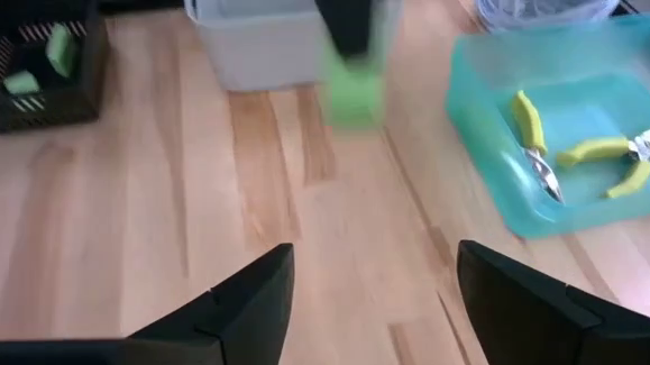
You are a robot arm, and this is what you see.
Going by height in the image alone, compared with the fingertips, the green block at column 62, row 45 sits higher.
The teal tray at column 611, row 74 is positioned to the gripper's right.
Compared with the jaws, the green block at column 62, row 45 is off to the left.
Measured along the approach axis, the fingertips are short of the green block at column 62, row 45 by 0.292 m.
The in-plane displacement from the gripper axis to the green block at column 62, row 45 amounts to 0.293 m to the left and 0.073 m up.
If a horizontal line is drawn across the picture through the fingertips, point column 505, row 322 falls below it.
